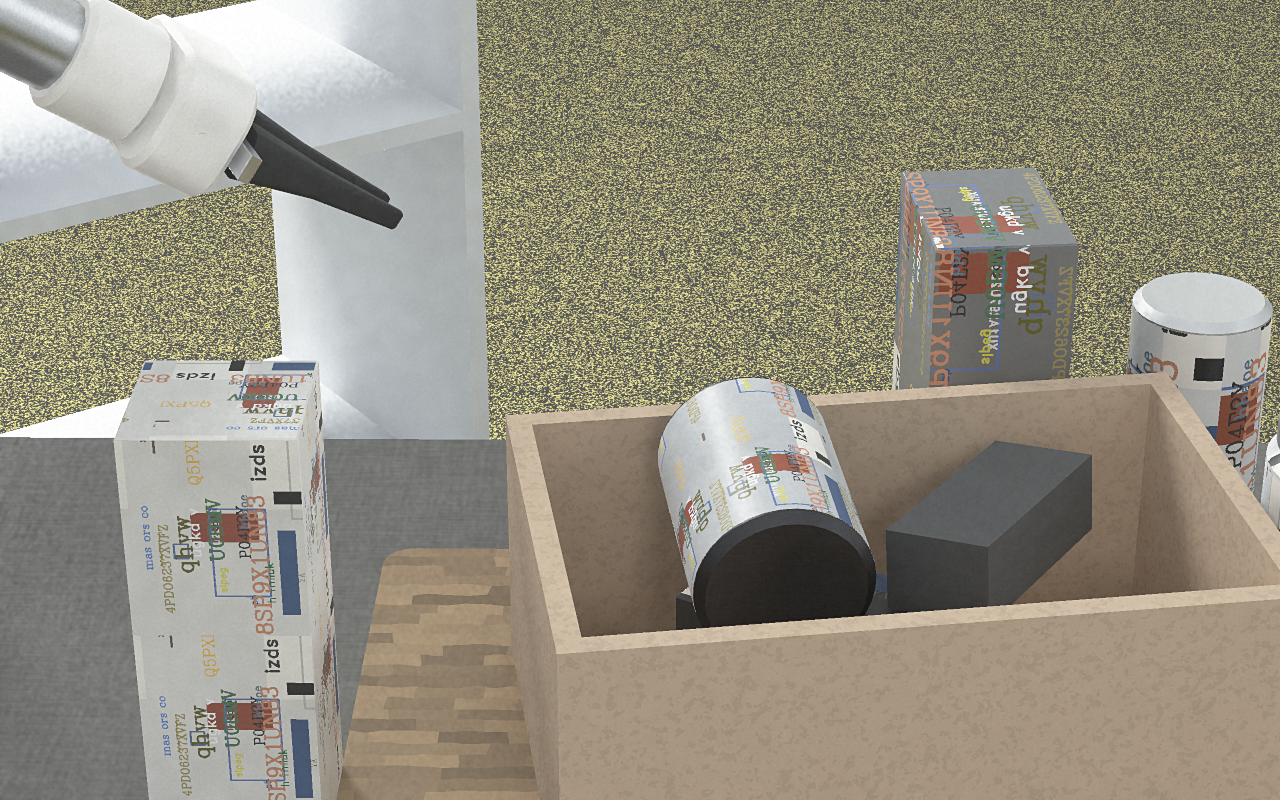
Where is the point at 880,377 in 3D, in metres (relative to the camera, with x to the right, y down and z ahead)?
(0.269, -0.025, 3.089)

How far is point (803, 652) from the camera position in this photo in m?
1.049

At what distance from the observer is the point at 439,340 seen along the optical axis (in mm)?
2127

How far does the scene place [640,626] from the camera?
1257 millimetres

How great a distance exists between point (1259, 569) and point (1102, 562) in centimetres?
16.8

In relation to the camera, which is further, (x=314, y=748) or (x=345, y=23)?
(x=345, y=23)

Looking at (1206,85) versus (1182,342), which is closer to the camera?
(1182,342)

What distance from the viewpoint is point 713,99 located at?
3885mm

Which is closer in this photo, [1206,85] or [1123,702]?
[1123,702]

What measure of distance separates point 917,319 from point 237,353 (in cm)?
193.8

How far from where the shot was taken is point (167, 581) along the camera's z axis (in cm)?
106.2

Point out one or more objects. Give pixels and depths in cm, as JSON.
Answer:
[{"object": "box", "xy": [231, 580], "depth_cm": 106.1}, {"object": "block", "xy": [989, 529], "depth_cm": 112.6}]

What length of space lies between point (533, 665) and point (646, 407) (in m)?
0.137

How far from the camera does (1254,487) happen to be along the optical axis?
1404mm

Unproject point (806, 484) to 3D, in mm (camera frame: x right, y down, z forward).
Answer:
(66, 34, 1098)

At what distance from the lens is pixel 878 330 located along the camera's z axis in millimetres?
3200

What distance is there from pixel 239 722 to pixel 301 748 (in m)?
0.027

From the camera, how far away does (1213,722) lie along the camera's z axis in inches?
42.95
